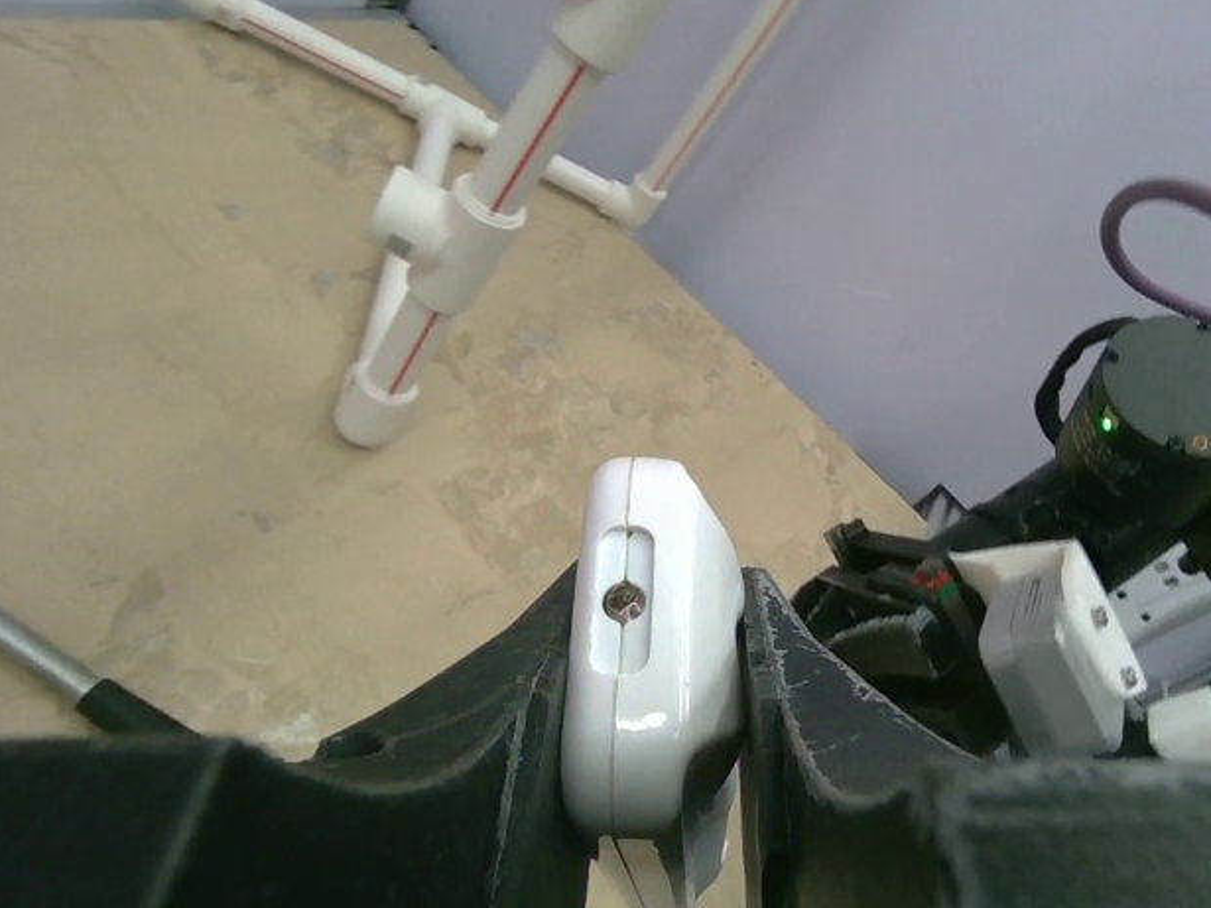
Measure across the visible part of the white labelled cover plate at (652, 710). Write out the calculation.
True span ≈ 4.5 cm
Edges: (643, 838), (673, 461)
Apparent span = √((673 − 643)² + (838 − 461)²) = 378 px
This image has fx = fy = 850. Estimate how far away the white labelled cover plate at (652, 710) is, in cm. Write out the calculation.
Distance = focal length × true span ÷ apparent span = 850 × 4.5 ÷ 378 = 10.1 cm
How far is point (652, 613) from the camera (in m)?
0.10
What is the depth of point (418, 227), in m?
0.37
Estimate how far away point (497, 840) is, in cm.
6.9
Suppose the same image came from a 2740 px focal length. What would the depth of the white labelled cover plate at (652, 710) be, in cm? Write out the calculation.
Distance = focal length × true span ÷ apparent span = 2740 × 4.5 ÷ 378 = 32.6 cm
